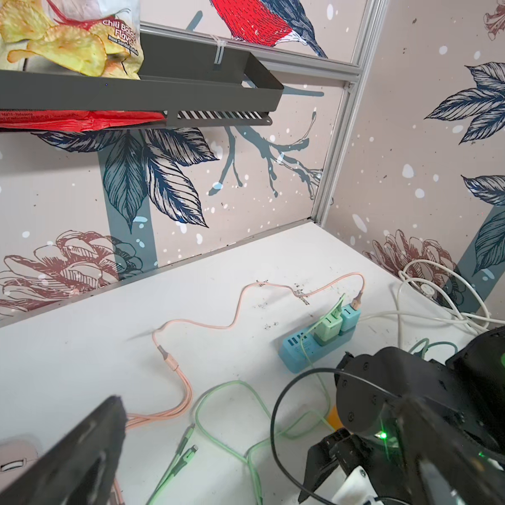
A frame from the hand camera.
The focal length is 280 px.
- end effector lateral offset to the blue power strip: right 5.3 centimetres
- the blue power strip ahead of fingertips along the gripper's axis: 29.2 centimetres
